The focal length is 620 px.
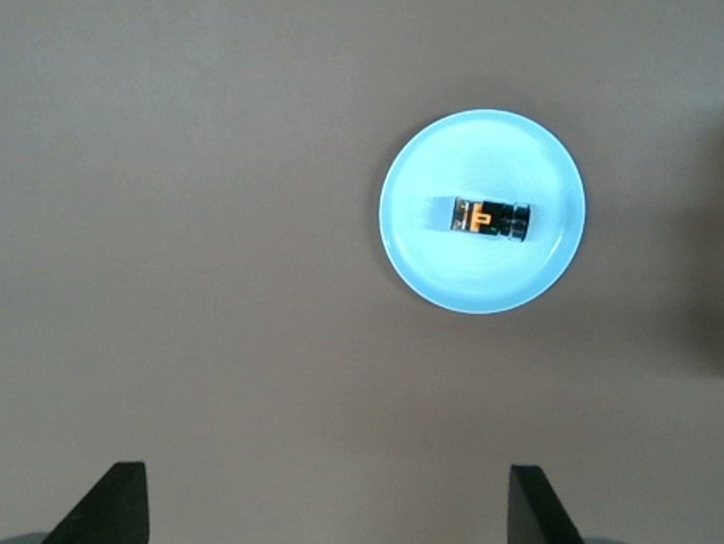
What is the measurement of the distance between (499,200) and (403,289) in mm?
124

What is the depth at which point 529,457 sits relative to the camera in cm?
62.2

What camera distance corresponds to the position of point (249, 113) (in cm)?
56.6

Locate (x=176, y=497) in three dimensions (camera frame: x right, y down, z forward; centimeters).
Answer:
(-19.6, 23.8, 65.0)

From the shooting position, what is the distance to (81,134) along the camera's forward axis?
1.895 feet

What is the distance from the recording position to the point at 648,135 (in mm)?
554

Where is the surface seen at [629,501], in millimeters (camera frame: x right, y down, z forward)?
(275, 236, 627)

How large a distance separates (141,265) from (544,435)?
434mm

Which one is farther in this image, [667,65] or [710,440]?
[710,440]

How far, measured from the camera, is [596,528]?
635 mm

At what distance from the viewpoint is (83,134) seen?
57.8 cm

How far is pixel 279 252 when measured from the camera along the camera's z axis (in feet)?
1.941

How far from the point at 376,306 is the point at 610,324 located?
0.746ft

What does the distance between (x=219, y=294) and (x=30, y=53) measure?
28.2cm

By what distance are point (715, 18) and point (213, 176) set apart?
1.550 ft

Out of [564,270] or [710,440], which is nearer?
[564,270]

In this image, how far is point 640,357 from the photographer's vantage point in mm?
596

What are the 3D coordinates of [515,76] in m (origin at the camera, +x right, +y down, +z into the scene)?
(0.138, -0.175, 0.549)

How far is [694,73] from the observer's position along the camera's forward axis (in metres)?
0.541

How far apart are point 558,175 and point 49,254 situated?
49.3 cm

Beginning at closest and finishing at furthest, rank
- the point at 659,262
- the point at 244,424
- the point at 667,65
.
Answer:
the point at 667,65 < the point at 659,262 < the point at 244,424

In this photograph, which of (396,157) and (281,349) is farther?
(281,349)

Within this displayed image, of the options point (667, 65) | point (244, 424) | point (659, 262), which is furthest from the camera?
point (244, 424)
